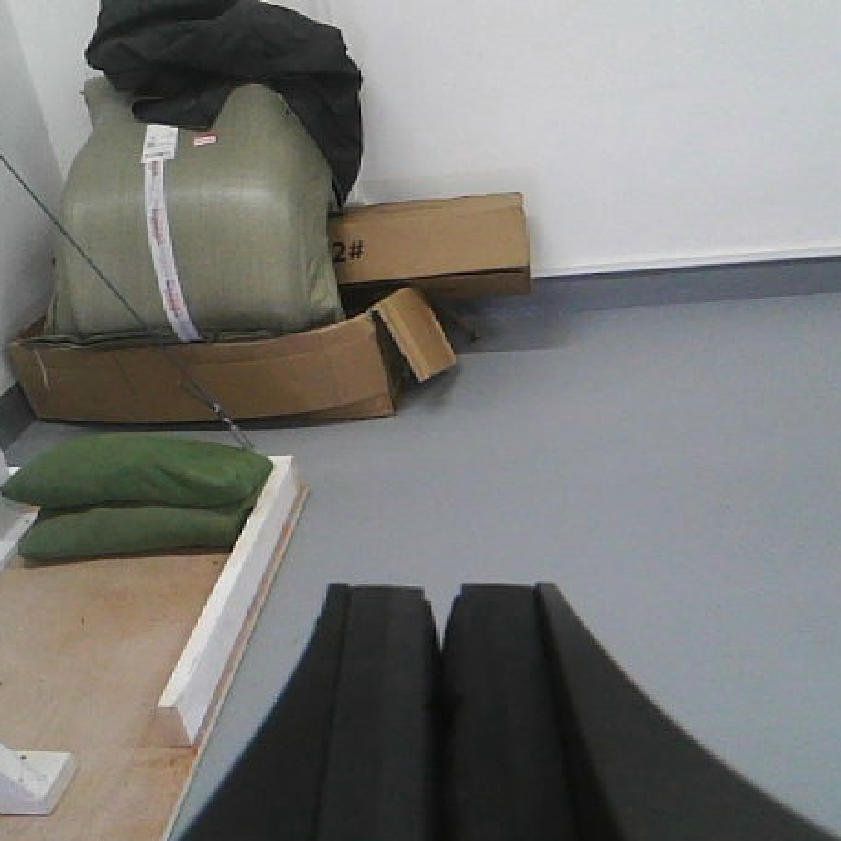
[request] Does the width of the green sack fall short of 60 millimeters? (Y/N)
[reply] N.
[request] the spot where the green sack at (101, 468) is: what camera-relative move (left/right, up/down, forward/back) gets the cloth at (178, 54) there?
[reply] Left 45 millimeters, down 867 millimeters, back 327 millimeters.
